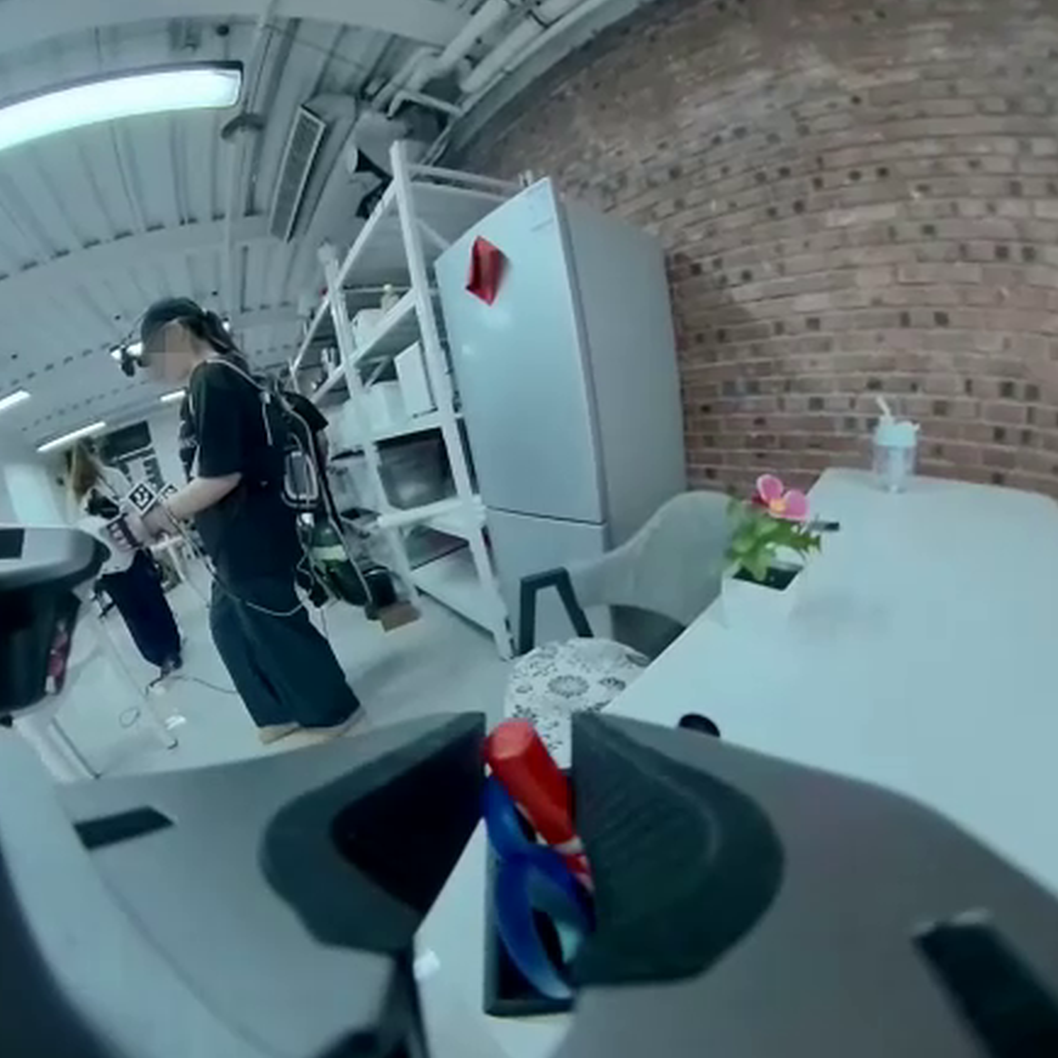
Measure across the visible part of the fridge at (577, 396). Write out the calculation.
Physical size ≈ 70.1 cm
Endpoints: (464, 417), (677, 379)
Size in pixels = √((677 − 464)² + (417 − 379)²) = 216 px
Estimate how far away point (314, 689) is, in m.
1.161
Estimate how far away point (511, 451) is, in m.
1.082
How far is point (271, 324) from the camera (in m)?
3.610
